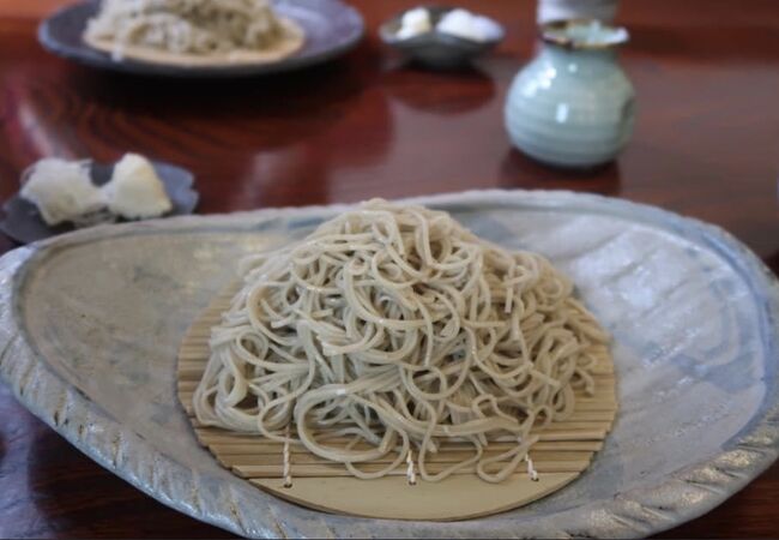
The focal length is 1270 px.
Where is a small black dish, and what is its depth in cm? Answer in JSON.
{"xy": [438, 42], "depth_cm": 95.4}
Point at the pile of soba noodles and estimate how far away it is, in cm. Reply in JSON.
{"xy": [399, 345], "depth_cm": 56.4}
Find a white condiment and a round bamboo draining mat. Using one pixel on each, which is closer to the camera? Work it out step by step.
White condiment: at (61, 190), depth ≈ 68.9 cm
Round bamboo draining mat: at (397, 487), depth ≈ 53.1 cm
Compare the depths: 53.1 < 68.9
Closer: round bamboo draining mat
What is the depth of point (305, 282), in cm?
57.7
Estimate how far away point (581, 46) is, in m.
0.76
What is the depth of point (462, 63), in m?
0.98
